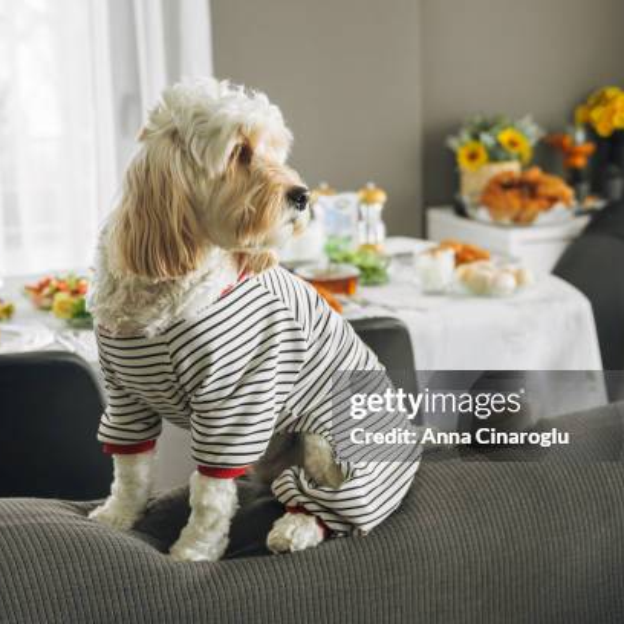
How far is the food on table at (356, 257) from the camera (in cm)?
286.9
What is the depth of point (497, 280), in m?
2.645
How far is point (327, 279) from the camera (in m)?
2.639
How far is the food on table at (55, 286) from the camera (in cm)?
268.8
